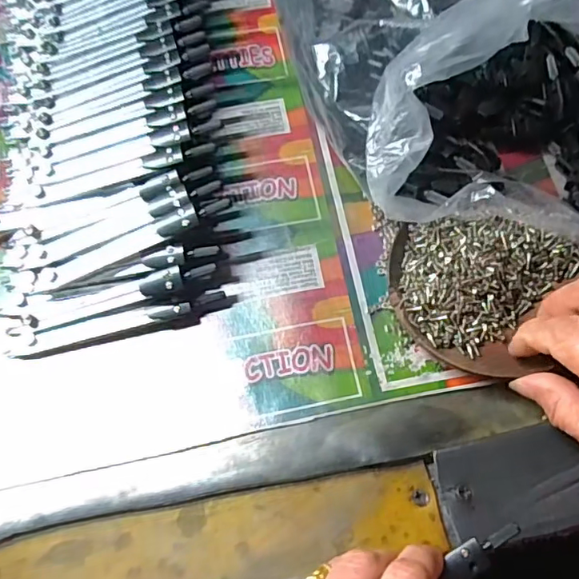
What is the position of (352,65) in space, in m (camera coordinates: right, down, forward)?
(0.038, -0.120, 0.305)

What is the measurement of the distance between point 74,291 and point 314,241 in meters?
0.13

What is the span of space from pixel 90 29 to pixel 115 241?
159 millimetres

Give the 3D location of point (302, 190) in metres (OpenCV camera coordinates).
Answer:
(0.011, -0.058, 0.336)

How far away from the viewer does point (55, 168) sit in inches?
13.28

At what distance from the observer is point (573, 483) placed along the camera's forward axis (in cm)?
22.8

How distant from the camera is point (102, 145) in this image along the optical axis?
1.104ft

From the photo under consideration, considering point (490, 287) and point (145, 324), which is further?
point (145, 324)

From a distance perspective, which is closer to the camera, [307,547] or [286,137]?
[307,547]

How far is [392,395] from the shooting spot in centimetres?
26.5

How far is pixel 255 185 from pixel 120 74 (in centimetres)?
10.3

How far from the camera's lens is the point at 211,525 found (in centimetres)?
24.9

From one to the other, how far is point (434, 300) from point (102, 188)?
7.67 inches

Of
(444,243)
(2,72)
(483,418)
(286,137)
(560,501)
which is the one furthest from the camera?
(2,72)

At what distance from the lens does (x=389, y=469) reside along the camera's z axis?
24.9 cm

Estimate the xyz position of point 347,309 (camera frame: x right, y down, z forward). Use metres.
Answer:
(0.034, 0.013, 0.296)

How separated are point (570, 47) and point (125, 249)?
292 mm

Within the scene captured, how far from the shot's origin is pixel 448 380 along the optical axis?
26.6cm

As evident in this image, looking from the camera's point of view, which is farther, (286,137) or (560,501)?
(286,137)

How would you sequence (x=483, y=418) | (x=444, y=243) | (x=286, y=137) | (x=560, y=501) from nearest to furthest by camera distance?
(x=560, y=501) → (x=483, y=418) → (x=444, y=243) → (x=286, y=137)

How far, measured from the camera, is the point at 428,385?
266 mm

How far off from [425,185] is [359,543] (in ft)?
0.63

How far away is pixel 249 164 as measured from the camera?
34.9 centimetres
